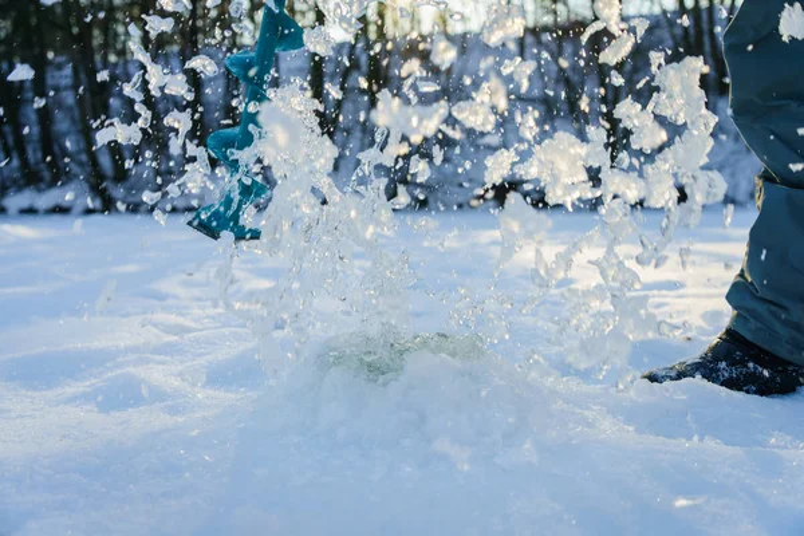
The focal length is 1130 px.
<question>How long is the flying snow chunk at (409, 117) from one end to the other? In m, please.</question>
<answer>I make the flying snow chunk at (409, 117) about 0.09 meters.</answer>
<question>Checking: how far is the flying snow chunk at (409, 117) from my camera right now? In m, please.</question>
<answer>About 1.39 meters from the camera.</answer>
